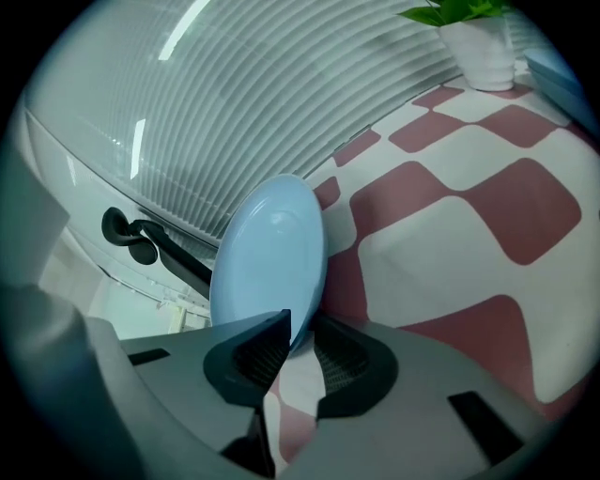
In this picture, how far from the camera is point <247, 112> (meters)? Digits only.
0.211
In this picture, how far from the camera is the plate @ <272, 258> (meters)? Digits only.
0.173
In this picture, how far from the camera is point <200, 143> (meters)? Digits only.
0.247
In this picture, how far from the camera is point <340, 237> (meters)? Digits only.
0.140
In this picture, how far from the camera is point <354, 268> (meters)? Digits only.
0.112
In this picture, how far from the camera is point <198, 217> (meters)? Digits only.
0.422
